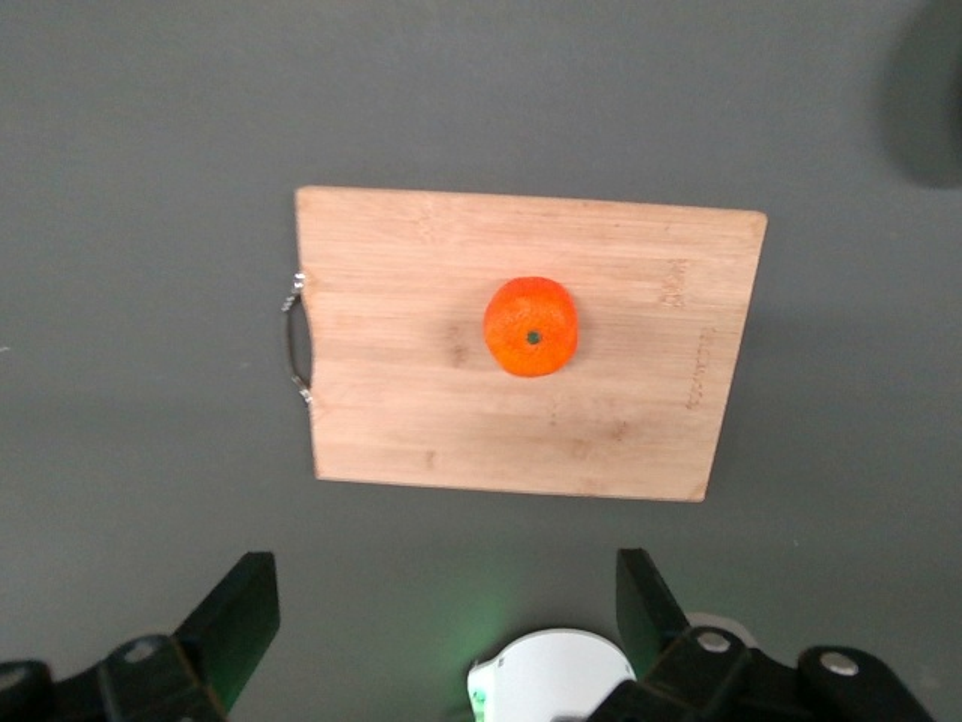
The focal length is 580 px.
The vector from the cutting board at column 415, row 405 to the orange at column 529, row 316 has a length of 138 mm.
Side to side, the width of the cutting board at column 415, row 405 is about 325 mm.
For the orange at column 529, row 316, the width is 61 mm.
